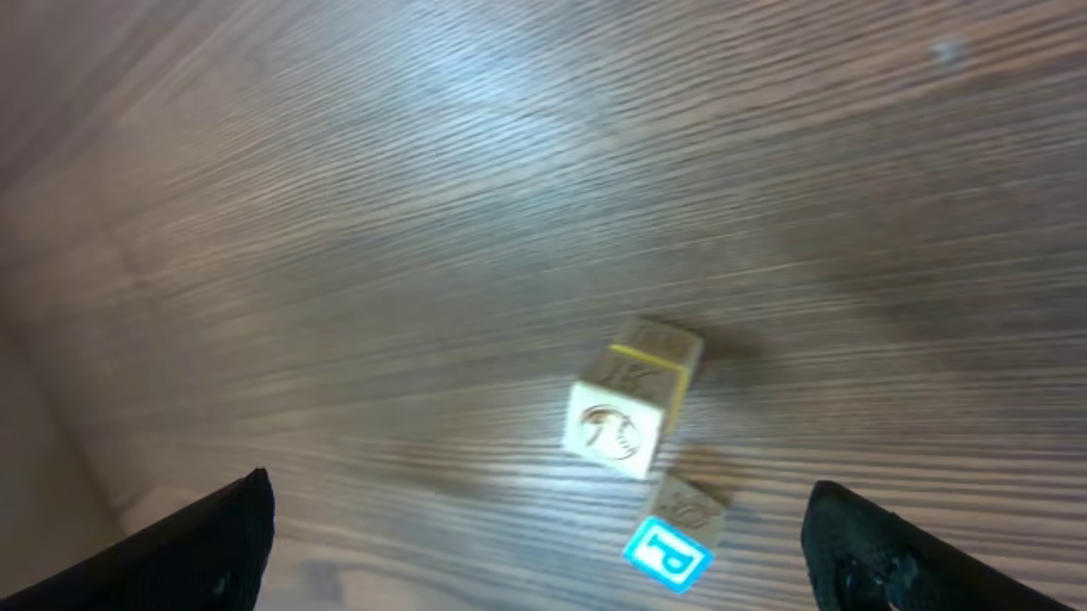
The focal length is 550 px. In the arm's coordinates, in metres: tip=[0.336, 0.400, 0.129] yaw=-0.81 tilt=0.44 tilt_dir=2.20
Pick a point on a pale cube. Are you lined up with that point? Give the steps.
Pale cube: at (632, 409)
Going straight down, the gripper lands at: (694, 275)
Error right in the picture ≈ -0.006 m
Error up in the picture ≈ -0.028 m
Picture right, in the arm's axes = (cos(yaw), sin(yaw)) = (cos(-0.81), sin(-0.81)) = (0.689, -0.724)
Picture up, in the arm's axes = (-sin(yaw), cos(yaw)) = (0.724, 0.689)
Move = error right × picture right + error up × picture up = -0.006 × (0.689, -0.724) + (-0.028) × (0.724, 0.689) = (-0.024, -0.015) m
Goal = tip + move = (0.336, 0.400) + (-0.024, -0.015) = (0.312, 0.385) m
Distance to move = √((-0.024)² + (-0.015)²) = 0.028 m
Lined up (within 0.02 m)? 0.028 ≥ 0.02, so no
